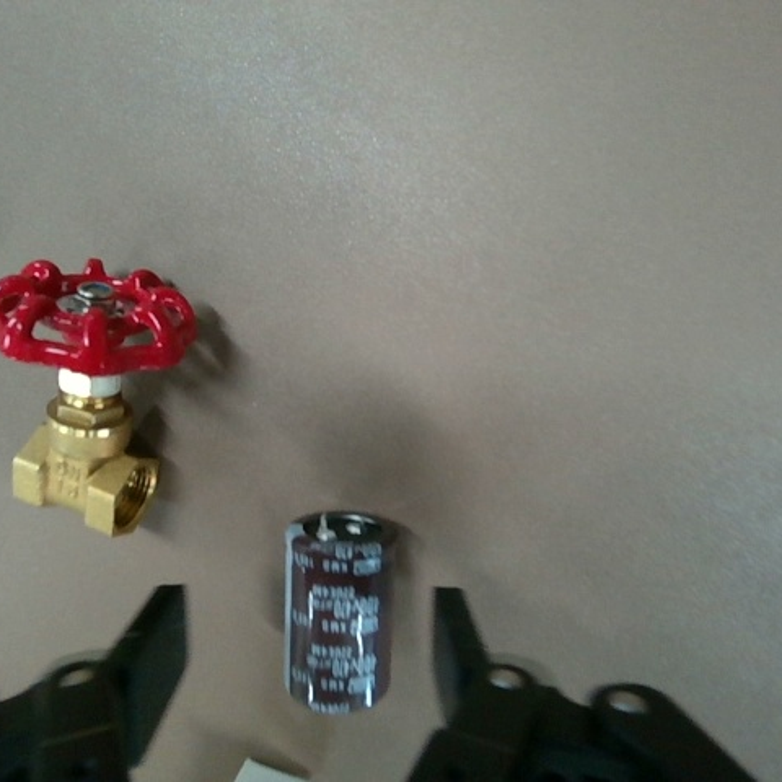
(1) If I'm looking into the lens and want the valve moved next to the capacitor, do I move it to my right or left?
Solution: left
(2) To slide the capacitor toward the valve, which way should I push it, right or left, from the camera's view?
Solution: left
